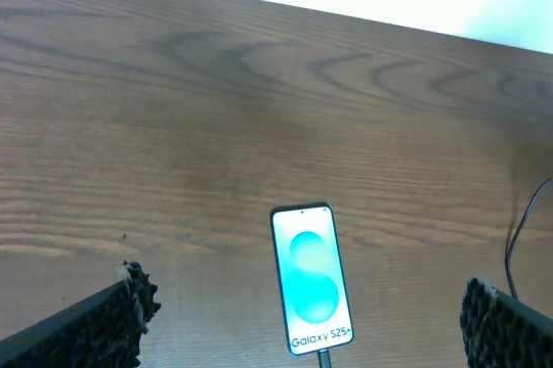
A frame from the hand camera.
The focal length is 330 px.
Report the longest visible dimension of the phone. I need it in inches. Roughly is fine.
6 inches.
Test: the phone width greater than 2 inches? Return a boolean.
True
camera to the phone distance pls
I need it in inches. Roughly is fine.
15 inches.
